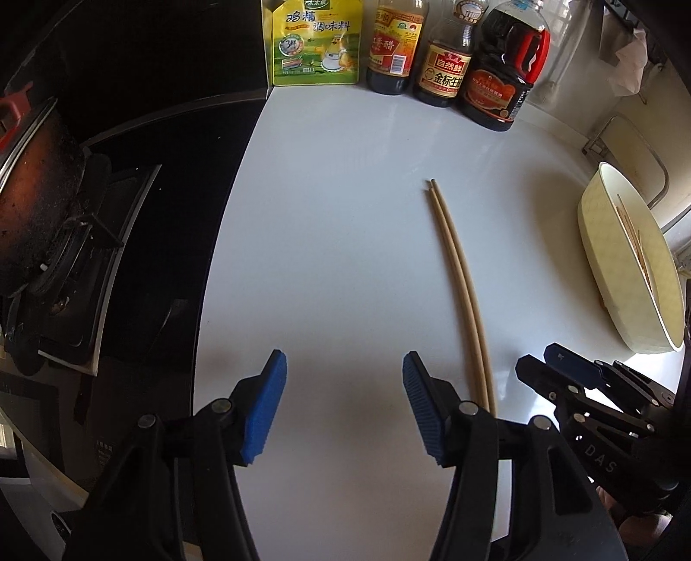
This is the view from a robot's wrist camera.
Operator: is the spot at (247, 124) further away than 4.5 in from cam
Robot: Yes
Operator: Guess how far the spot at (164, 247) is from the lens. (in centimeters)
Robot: About 18.8 cm from the camera.
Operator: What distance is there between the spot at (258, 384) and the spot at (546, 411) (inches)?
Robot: Around 8.9 in, point to point.
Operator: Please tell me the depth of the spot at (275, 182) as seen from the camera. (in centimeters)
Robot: Depth: 22.0 cm.
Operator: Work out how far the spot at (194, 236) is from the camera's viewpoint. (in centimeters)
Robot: That's 19.4 cm.
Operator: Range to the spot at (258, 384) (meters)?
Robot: 0.092 m, roughly.
